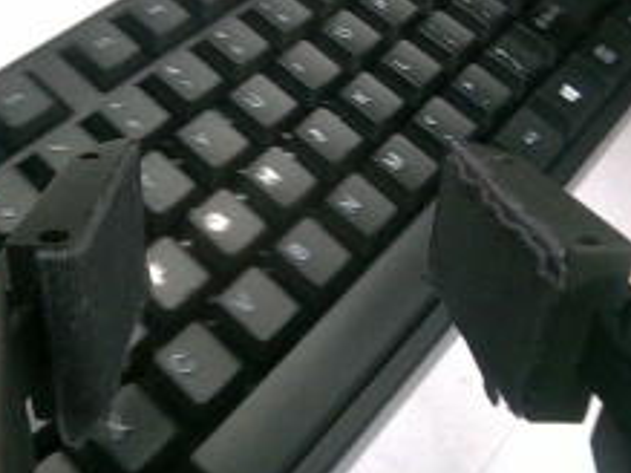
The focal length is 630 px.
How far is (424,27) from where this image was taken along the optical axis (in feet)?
0.627

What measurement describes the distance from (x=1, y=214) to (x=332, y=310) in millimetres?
77

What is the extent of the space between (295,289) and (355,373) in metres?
0.023

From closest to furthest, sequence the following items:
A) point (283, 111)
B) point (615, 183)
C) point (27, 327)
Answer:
point (27, 327) < point (283, 111) < point (615, 183)

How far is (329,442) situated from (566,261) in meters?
0.071

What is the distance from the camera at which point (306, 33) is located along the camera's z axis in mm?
184

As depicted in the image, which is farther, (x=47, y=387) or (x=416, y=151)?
(x=416, y=151)

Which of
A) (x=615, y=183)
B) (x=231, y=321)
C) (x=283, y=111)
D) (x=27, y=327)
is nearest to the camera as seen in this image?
(x=27, y=327)

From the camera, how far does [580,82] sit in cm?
19.5

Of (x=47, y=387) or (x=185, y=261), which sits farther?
(x=185, y=261)

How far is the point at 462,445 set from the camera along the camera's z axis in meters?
0.153

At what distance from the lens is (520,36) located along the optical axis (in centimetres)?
20.0

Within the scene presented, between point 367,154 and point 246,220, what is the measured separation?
0.139 feet

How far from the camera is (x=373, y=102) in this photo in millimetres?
172

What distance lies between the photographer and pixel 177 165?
0.154 metres

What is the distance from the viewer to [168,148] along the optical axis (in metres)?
0.155

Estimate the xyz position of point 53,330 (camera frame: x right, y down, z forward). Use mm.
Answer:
(-33, 12, 76)

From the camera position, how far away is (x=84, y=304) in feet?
0.255

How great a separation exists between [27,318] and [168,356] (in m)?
0.055

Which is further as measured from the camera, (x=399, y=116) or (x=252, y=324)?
(x=399, y=116)

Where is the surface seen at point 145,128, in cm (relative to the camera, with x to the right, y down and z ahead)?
(-4.2, -2.7, 15.2)

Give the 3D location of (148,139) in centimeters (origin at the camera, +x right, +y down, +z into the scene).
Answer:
(-4.2, -2.4, 15.2)

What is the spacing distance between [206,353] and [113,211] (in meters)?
0.050
